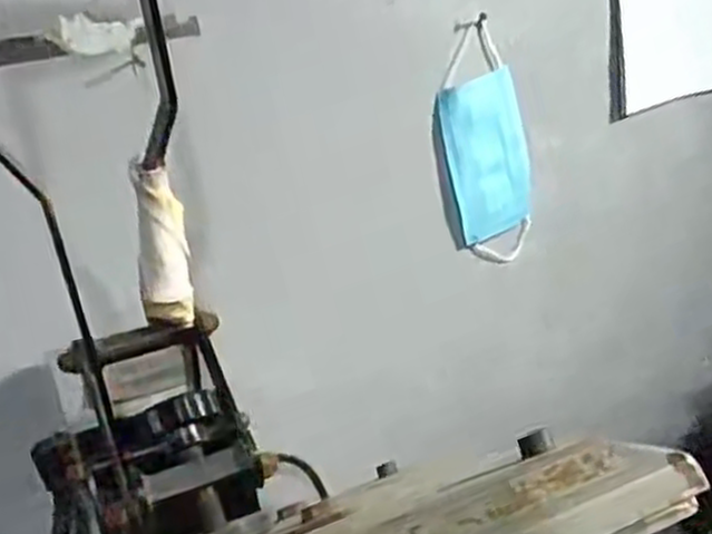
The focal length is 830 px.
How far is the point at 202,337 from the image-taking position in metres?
0.58

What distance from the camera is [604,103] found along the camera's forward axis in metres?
0.95

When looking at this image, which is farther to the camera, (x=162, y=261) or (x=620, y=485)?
(x=162, y=261)

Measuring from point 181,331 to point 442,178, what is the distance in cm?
41.0

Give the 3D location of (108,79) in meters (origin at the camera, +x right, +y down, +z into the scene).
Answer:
(-0.210, -0.158, 0.726)

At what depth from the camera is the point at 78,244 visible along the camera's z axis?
2.524 feet

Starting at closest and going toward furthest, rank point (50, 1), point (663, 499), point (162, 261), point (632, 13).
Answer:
point (663, 499)
point (162, 261)
point (50, 1)
point (632, 13)

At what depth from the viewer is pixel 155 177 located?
1.751ft

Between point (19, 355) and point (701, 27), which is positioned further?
point (701, 27)

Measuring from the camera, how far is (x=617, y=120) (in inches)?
37.84

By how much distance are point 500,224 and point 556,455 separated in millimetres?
574

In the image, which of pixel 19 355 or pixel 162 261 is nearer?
pixel 162 261

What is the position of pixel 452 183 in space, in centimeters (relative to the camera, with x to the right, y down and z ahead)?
(10.4, -8.9, 89.0)

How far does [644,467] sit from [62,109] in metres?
0.58

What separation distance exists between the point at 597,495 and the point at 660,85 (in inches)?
28.98

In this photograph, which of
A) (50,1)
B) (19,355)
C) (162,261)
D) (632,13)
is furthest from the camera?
(632,13)

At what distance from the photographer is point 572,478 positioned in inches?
13.32

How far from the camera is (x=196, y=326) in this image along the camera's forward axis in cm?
57.7

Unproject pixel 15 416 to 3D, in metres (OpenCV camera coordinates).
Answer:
(-0.333, 0.147, 0.823)

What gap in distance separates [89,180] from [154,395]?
0.656ft

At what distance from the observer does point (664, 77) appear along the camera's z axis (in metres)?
0.95

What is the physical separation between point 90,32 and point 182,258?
0.864 feet

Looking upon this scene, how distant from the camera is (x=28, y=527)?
821mm
